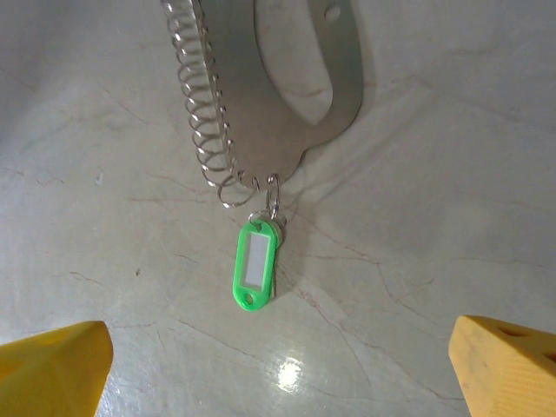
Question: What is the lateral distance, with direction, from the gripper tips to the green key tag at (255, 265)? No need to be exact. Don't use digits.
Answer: One centimetre to the left.

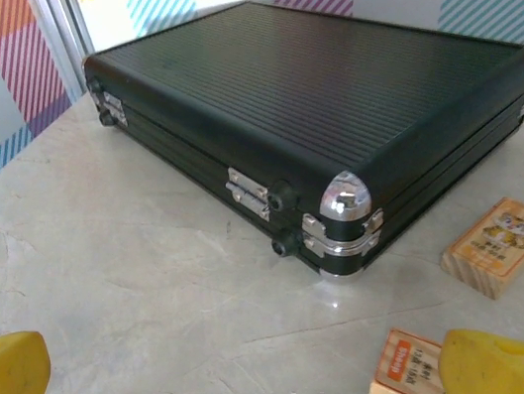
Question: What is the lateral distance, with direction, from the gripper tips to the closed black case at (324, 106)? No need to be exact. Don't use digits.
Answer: Five centimetres to the right.

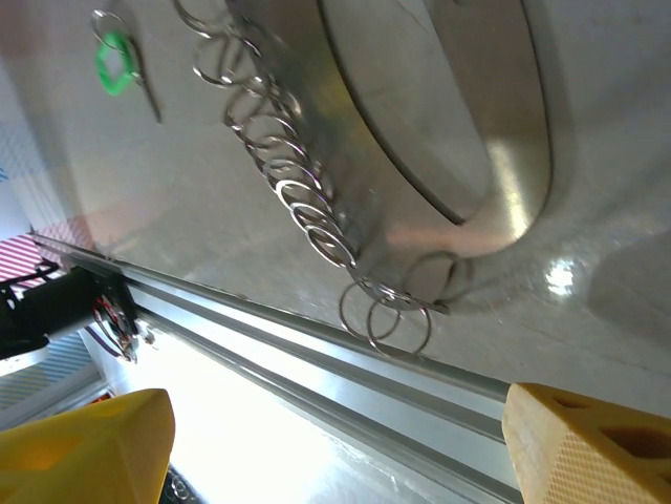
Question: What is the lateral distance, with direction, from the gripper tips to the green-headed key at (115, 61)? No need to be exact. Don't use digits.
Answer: Twelve centimetres to the left.

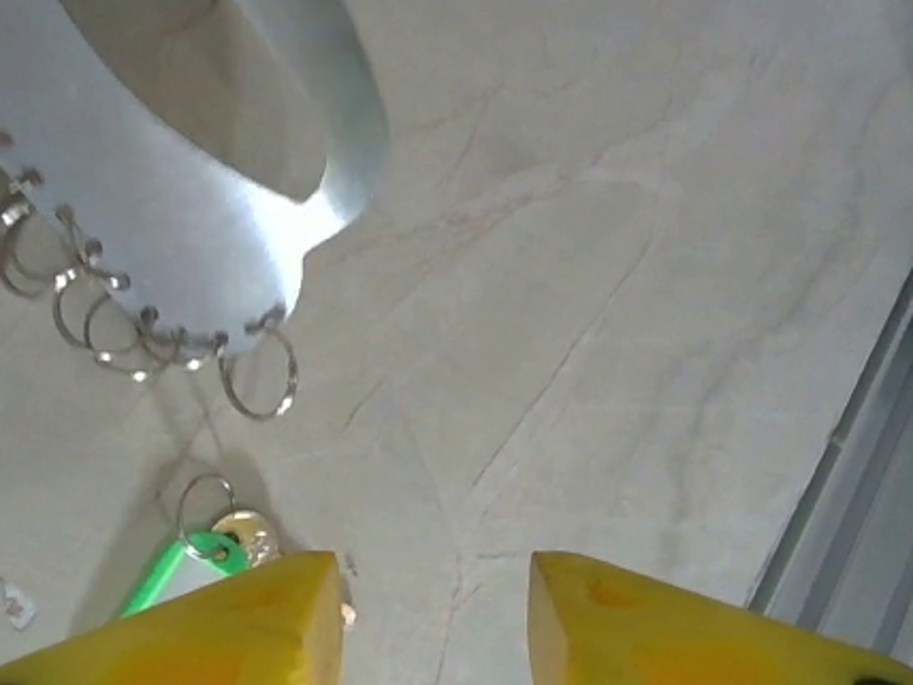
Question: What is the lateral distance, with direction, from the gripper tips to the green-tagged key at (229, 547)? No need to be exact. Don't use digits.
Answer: Five centimetres to the left.

